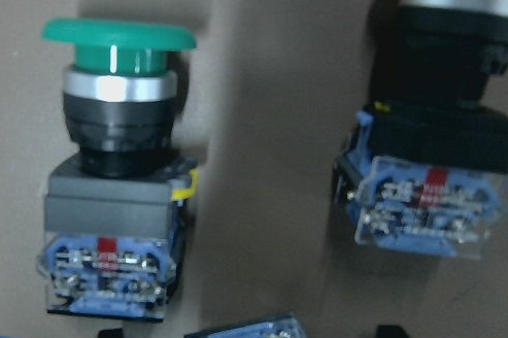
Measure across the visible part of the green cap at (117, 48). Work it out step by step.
Physical size ≈ 1.2 cm
Endpoints: (116, 73), (120, 21)
Size in pixels = sqrt((120 - 116)^2 + (73 - 21)^2) = 52 px
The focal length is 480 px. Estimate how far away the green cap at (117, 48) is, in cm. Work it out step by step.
Distance = focal length * physical size / size in pixels = 480 * 1.2 / 52 = 11.1 cm
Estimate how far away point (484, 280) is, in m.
0.155
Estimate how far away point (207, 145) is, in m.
0.148
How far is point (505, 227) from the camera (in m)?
0.151
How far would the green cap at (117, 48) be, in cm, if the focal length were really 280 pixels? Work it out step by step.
Distance = focal length * physical size / size in pixels = 280 * 1.2 / 52 = 6.5 cm
